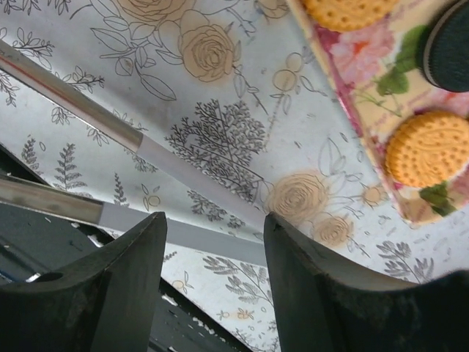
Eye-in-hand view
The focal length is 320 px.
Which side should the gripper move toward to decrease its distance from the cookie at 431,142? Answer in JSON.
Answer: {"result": "right"}
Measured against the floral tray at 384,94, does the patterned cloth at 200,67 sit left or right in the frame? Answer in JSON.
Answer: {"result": "left"}
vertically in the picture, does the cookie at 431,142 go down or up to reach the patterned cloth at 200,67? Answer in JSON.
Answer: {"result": "up"}
